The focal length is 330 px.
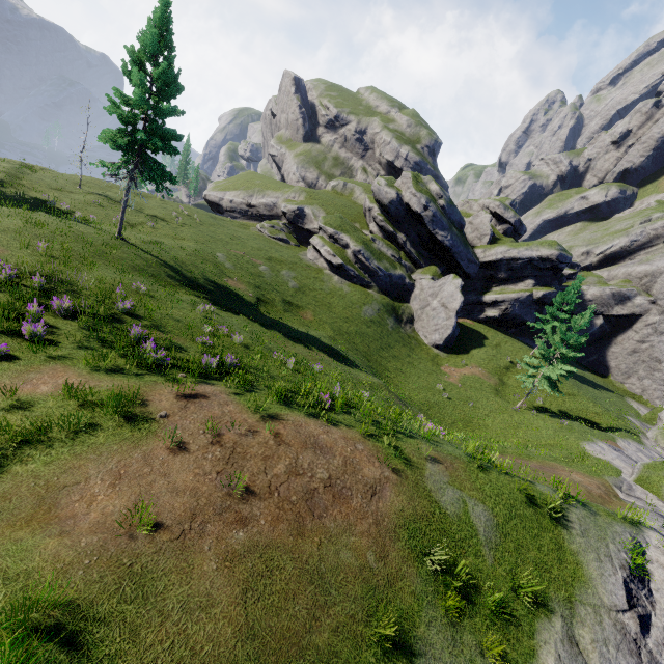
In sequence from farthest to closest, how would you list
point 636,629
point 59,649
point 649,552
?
1. point 649,552
2. point 636,629
3. point 59,649

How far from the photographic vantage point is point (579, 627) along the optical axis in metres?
8.63

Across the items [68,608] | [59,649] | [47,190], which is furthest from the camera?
[47,190]

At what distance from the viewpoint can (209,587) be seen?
5.86 metres

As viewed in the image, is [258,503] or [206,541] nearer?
[206,541]

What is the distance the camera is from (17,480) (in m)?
6.55

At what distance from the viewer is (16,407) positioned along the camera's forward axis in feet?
26.1

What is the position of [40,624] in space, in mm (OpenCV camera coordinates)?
(-4010, 4024, 4574)

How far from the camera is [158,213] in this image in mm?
36875

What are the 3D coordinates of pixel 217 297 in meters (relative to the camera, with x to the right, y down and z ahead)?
(-8.65, -2.62, 25.06)

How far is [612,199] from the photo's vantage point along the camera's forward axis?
2689 inches

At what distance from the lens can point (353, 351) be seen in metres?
31.1

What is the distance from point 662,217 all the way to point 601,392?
38.3 m

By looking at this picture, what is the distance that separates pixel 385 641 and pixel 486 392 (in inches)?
1225

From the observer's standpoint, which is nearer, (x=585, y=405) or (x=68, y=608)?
(x=68, y=608)

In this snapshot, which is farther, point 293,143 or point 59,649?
point 293,143

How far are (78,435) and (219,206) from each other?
178ft

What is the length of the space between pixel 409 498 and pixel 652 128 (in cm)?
9942

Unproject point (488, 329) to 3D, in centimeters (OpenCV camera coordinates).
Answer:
(2136, -35, 4541)

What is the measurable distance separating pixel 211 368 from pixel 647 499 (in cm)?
2312

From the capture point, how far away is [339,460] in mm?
9539

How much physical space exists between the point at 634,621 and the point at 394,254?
40476mm

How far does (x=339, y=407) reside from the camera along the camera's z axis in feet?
45.0
